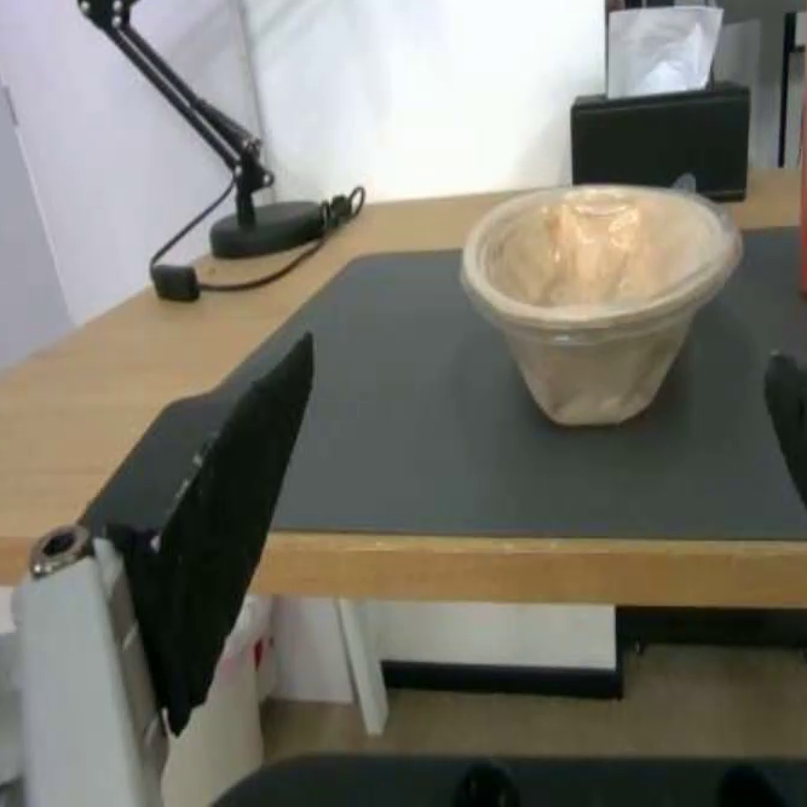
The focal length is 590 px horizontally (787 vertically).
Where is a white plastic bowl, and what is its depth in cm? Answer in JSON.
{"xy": [595, 278], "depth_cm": 41.0}
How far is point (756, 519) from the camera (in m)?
0.26
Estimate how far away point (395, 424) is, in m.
0.35
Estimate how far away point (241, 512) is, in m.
0.10
